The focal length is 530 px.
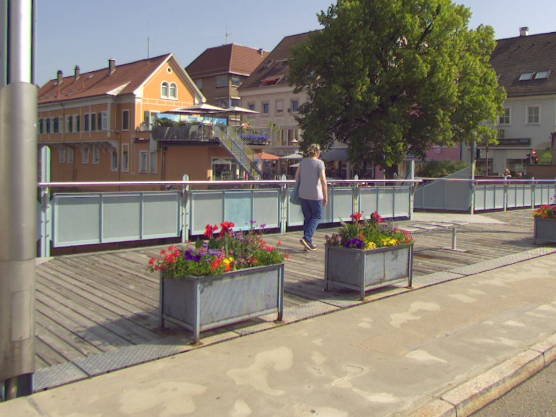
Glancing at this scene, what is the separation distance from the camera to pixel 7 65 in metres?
3.07

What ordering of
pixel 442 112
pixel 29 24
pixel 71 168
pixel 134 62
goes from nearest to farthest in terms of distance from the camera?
pixel 29 24
pixel 442 112
pixel 134 62
pixel 71 168

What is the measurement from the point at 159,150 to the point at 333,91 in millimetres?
22954

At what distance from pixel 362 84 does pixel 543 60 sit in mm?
23638

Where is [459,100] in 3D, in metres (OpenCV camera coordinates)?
(9.80, -5.61, 28.31)

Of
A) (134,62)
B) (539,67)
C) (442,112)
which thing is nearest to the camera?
(442,112)

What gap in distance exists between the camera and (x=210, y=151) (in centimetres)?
4223

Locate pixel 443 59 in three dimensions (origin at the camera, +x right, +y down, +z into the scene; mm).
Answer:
(8861, -7721, 28054)

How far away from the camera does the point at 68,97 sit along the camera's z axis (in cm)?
5547

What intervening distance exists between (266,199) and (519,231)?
5.56 m

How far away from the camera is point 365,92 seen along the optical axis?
28.4 metres

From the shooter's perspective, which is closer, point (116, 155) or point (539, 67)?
point (539, 67)

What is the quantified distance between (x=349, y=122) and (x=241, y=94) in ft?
104

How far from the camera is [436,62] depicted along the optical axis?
28.8 m

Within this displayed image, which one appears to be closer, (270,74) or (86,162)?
(86,162)

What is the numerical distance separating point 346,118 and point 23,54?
31.7 meters

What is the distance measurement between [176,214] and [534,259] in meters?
5.62

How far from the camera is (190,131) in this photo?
45.9 m

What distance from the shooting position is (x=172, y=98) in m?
52.0

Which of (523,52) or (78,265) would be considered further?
(78,265)

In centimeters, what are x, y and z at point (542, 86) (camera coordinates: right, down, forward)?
(2061, -913, 4081)

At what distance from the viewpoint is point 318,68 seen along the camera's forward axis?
31198 millimetres

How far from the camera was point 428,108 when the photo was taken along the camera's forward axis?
2959 centimetres
